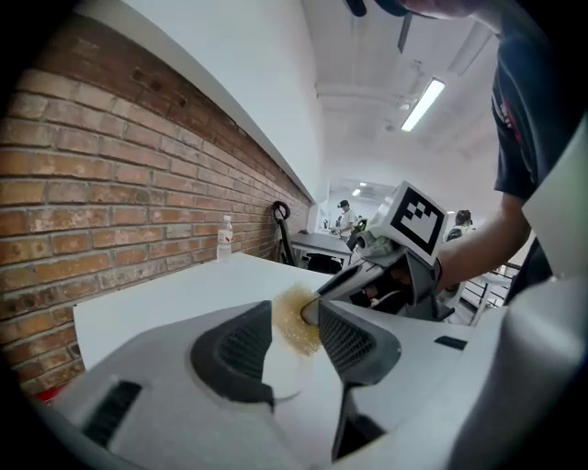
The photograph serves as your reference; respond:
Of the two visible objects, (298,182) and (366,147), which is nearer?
(298,182)

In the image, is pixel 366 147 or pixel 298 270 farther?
pixel 366 147

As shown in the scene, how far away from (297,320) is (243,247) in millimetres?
821

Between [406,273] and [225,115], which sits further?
[225,115]

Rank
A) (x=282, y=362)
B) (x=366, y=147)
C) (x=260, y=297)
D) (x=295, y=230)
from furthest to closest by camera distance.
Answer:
1. (x=366, y=147)
2. (x=295, y=230)
3. (x=260, y=297)
4. (x=282, y=362)

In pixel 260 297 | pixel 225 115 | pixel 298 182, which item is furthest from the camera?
pixel 298 182

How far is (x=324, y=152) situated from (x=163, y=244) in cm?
349.0

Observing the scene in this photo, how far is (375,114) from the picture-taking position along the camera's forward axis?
187.2 cm

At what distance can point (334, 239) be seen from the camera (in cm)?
241.3

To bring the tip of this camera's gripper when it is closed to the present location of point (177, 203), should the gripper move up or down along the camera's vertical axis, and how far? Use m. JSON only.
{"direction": "up", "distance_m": 0.166}

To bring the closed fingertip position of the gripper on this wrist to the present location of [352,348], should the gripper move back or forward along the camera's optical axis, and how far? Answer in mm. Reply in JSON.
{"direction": "back", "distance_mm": 42}

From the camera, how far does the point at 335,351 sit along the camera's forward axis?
0.277 ft

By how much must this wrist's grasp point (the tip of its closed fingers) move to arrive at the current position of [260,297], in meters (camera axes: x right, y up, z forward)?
(-0.116, -0.154, 0.313)

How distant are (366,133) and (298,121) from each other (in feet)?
8.321

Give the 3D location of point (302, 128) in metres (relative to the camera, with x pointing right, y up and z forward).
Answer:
(0.088, 1.058, 1.183)

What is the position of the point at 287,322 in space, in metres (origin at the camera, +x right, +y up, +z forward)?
(-0.008, -0.105, 0.149)

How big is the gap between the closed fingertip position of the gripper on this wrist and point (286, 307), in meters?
0.059

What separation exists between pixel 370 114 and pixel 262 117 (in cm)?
267.8

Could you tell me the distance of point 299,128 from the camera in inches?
43.97

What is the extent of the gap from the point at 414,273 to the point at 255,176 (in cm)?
96.3

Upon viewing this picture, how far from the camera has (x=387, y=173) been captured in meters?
2.787

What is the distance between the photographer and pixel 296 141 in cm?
109.2

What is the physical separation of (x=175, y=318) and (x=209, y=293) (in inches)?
5.63

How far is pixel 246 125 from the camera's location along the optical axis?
0.549m

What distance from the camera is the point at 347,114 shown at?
6.873 feet

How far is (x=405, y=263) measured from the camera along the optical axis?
114 millimetres

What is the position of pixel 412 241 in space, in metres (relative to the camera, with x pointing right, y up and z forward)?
(0.112, -0.007, 0.107)
